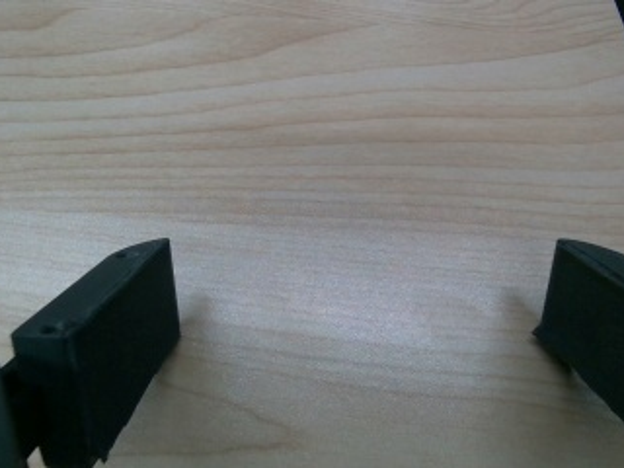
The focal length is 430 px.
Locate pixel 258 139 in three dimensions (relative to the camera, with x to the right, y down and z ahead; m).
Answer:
(-0.016, -0.028, 0.127)

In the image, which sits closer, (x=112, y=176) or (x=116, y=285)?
(x=116, y=285)

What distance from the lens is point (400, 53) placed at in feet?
0.470

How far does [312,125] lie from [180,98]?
4.4 centimetres

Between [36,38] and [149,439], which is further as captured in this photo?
[36,38]

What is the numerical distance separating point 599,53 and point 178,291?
156 mm

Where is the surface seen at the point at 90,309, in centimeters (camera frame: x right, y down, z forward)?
(-3.2, 1.1, 6.2)

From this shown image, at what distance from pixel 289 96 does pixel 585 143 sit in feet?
0.300

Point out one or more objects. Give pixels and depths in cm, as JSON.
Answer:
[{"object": "wooden table", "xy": [303, 117], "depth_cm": 13.1}]

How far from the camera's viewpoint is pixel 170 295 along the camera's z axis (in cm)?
8.5

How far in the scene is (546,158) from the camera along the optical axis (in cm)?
12.1

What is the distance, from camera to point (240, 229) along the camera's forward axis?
0.113m

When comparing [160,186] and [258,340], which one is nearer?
[258,340]

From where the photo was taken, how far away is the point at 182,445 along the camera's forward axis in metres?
0.089

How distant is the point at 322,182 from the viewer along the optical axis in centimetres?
11.9

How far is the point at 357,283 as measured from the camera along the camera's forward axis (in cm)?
10.5

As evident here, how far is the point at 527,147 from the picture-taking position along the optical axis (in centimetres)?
12.3

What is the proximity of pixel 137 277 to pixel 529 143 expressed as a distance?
11.3 centimetres
